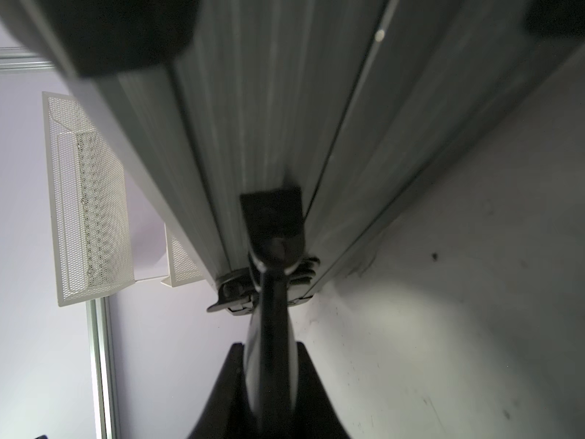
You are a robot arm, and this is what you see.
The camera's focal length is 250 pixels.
Q: does the spot at (476, 315) sit closer to the lens than the spot at (43, 393) does
A: yes
Q: Verify: the spot at (154, 339) has smaller depth from the camera than the spot at (449, 231).
A: no
Q: Hey, which is nearer the camera, the spot at (203, 99) or the spot at (278, 326)?
A: spot at (203, 99)
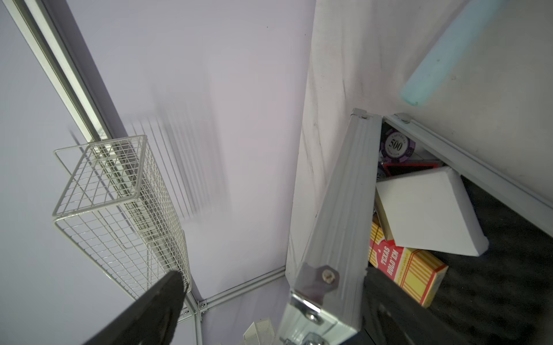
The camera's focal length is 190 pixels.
Q: does the spot at (126, 330) sit closer to the lens than the spot at (294, 81) does
A: yes
Q: Verify: the spot at (194, 99) has smaller depth from the camera than the spot at (458, 227).
A: no
Q: Hey, which is nearer the camera, the spot at (484, 53) or the spot at (259, 200)?
A: spot at (484, 53)
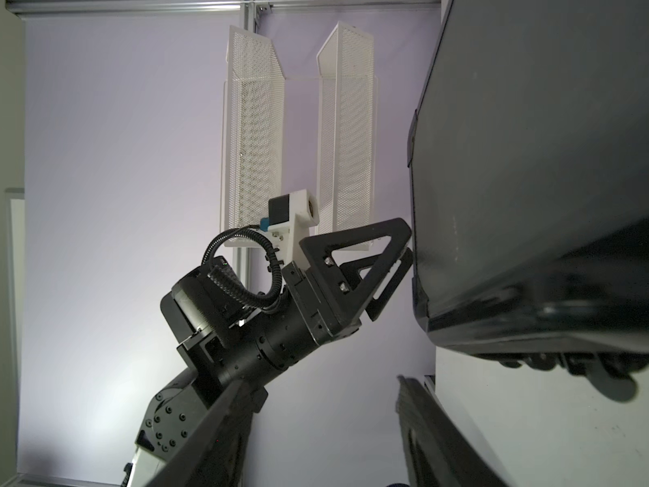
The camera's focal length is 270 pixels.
Q: does the spot at (332, 275) sit closer to the lens than the spot at (222, 73) does
A: yes
Q: Verify: the spot at (52, 156) has smaller depth from the camera than the spot at (373, 271).
A: no
Q: Hey, which is nearer the camera, the spot at (198, 100) or the spot at (619, 438)?
A: spot at (619, 438)
